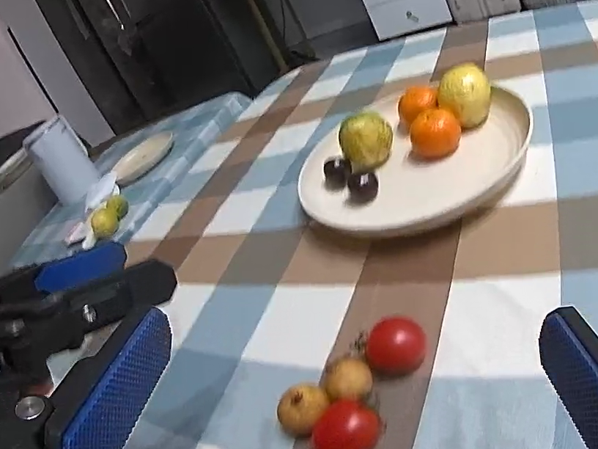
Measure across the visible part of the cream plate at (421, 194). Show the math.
True size ≈ 18.4 cm
Edge pixels: (300, 202), (529, 140)
Size in the image = √((529 - 300)² + (202 - 140)²) = 237 px
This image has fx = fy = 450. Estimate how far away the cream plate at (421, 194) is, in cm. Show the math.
Distance from the camera = focal length × true size / size in the image = 450 × 18.4 / 237 = 34.9 cm
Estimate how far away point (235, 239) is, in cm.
39.8
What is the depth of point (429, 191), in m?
0.337
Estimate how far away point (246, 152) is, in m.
0.549
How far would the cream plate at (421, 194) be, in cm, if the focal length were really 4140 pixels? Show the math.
Distance from the camera = focal length × true size / size in the image = 4140 × 18.4 / 237 = 321.4 cm
